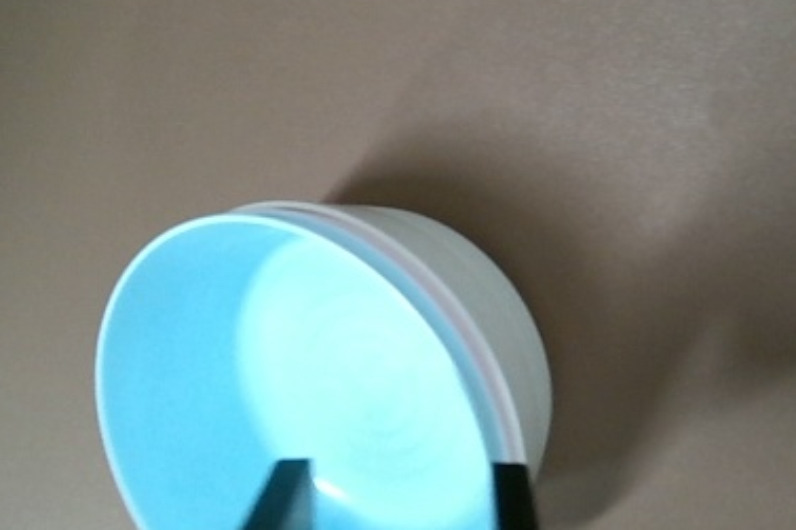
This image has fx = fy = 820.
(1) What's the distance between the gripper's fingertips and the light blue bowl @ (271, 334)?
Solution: 0.099 meters away.
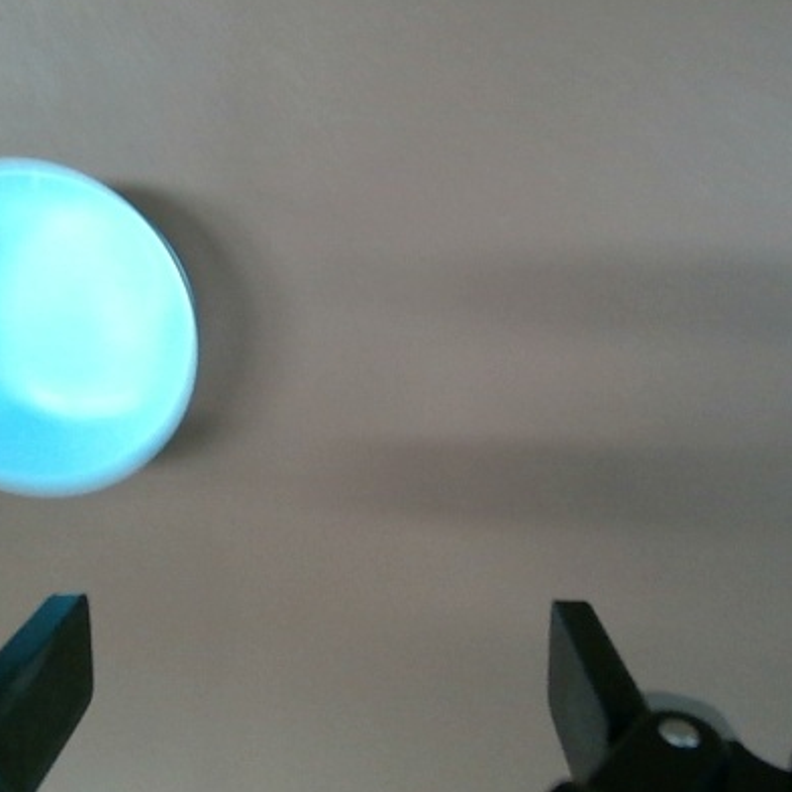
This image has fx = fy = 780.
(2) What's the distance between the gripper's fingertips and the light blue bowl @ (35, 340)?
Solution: 0.212 meters away.
